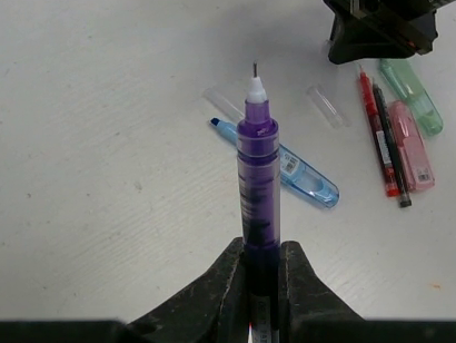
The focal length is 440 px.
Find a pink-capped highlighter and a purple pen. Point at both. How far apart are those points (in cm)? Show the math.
Pink-capped highlighter: at (416, 164), depth ≈ 38.5 cm
Purple pen: at (258, 130), depth ≈ 9.4 cm
Offset in the image plane ≈ 12.4 cm
Depth offset = 38.5 - 9.4 = 29.1 cm
Straight-line distance = sqrt(offset in the image plane^2 + depth offset^2) = sqrt(12.4^2 + 29.1^2) = 31.6 cm
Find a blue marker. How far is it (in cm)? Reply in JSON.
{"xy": [299, 175], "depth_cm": 34.3}
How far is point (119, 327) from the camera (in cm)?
4.1
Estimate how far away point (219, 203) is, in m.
0.328
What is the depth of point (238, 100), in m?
0.353
